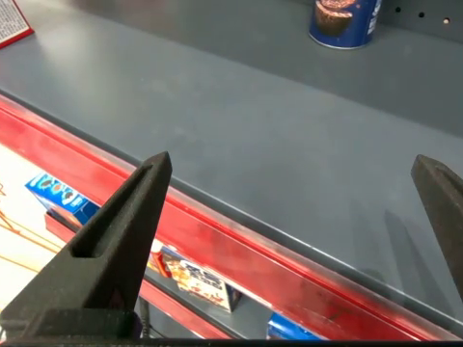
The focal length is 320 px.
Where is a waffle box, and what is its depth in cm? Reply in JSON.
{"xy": [199, 282], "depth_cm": 49.8}
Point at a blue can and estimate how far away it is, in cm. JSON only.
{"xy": [342, 27], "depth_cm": 30.8}
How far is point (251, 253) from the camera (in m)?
0.20
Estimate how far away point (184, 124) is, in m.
0.25
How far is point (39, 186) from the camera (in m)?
0.59
